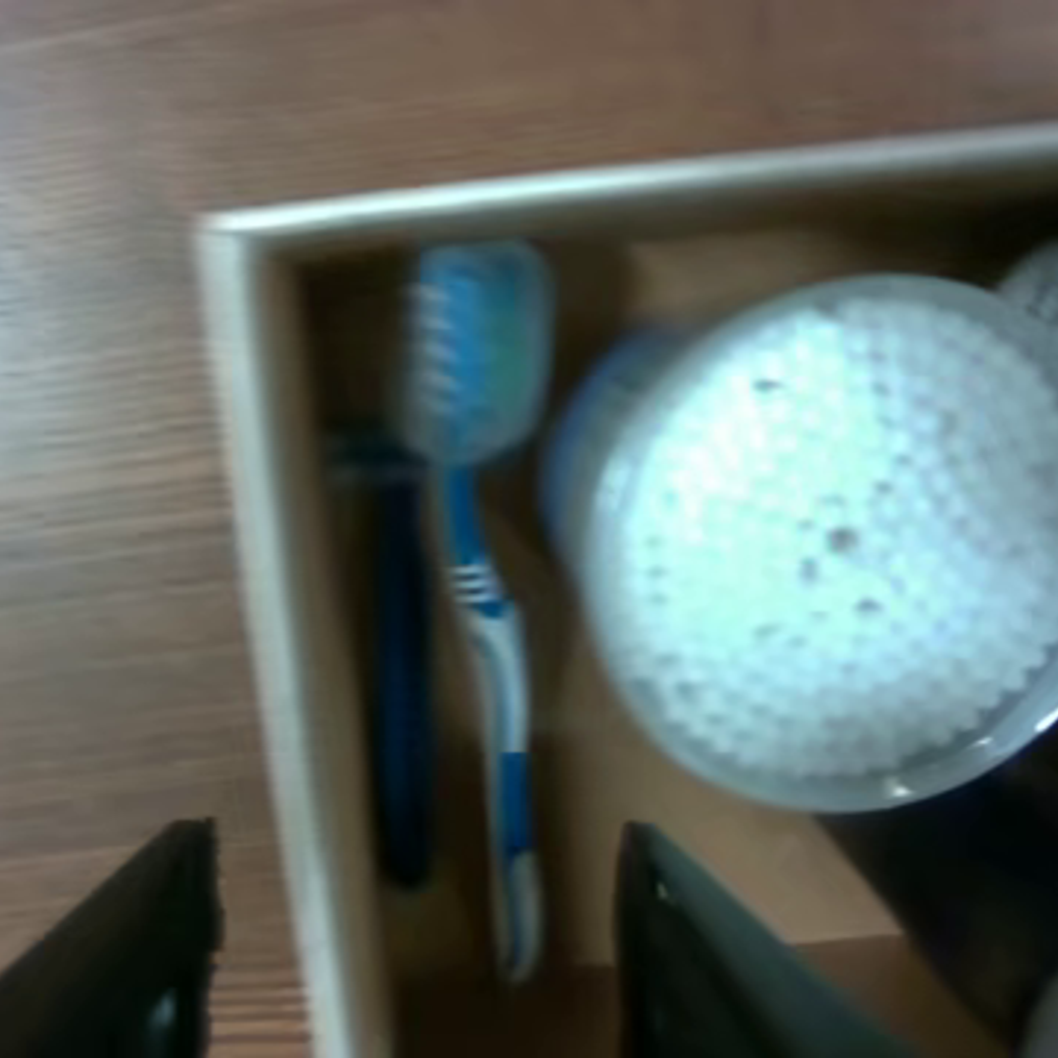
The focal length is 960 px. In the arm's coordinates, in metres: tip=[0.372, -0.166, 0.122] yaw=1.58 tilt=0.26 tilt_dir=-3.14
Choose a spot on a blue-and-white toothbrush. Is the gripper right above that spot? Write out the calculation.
Blue-and-white toothbrush: at (474, 371)
Where the gripper would land: (418, 569)
Gap right in the image: about 0.009 m
Gap up in the image: about 0.047 m
Image right, in the arm's axes = (cos(yaw), sin(yaw)) = (cos(1.58), sin(1.58)) = (-0.009, 1.000)
Image up, in the arm's axes = (-sin(yaw), cos(yaw)) = (-1.000, -0.009)
Move = gap right * image right + gap up * image up = 0.009 * (-0.009, 1.000) + 0.047 * (-1.000, -0.009) = (-0.047, 0.009) m
Goal = tip + move = (0.372, -0.166) + (-0.047, 0.009) = (0.325, -0.157) m
Length of the move = sqrt((-0.047)^2 + 0.009^2) = 0.048 m
Lined up (within 0.02 m)? 0.048 >= 0.02, so no
